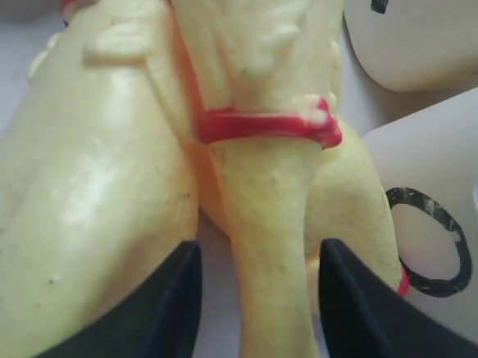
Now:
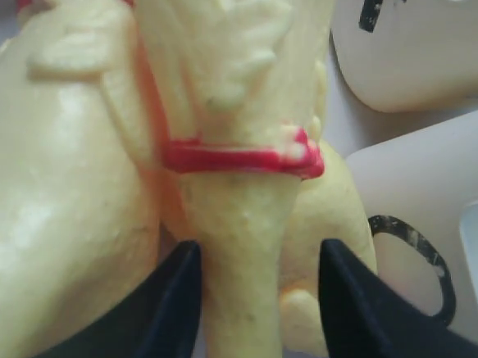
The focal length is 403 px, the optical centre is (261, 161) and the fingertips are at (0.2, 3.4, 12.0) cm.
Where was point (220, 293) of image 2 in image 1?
[254, 248]
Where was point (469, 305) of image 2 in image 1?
out of view
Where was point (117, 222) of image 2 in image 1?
[166, 186]
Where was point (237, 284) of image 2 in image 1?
[269, 240]
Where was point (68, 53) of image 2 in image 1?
[117, 41]
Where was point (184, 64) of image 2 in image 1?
[218, 39]
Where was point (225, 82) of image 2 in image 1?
[256, 53]
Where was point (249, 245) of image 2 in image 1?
[279, 202]
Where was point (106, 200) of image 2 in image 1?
[157, 166]
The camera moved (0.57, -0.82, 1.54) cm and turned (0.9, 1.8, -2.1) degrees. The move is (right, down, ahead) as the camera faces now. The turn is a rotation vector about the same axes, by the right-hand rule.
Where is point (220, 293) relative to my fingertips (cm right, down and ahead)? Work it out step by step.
Match in image 1: (254, 248)
Lens distortion: small
With the camera's turn undone = (254, 248) rotated by (-0.9, -1.8, 2.1) degrees = (238, 254)
Parallax in y = 254 - 293 = -39 px
Pixels from centre = 254 - 161 = 93 px
Depth = (focal length * move down - pixels from centre * move ahead) / parallax = (403 * (-0.82) - 93 * 1.54) / (-39) = (-330.46 - 143.22) / (-39) = -473.68 / (-39) = 12.1 cm
Right of the camera = (x - centre x) * depth / focal length = (220 - 261) * 12.1 / 403 = -1.2 cm
Down from the camera = (y - centre y) * depth / focal length = (293 - 161) * 12.1 / 403 = 4.0 cm
From the fingertips = (right, down, depth) - fingertips = (-1.2, 4.0, 12.1) - (0.2, 3.4, 12.0) = (-1.4, 0.6, 0.1) cm
Between the fingers? yes
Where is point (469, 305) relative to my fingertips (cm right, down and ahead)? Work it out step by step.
Match in image 1: out of view, so can't triangulate
Depth ~ 19.5 cm
Right of the camera = (x - centre x) * depth / focal length = (469 - 261) * 19.5 / 403 = 10.1 cm
Down from the camera = (y - centre y) * depth / focal length = (305 - 161) * 19.5 / 403 = 7.0 cm
From the fingertips = (right, down, depth) - fingertips = (10.1, 7.0, 19.5) - (0.2, 3.4, 12.0) = (9.9, 3.6, 7.5) cm
Between the fingers? no
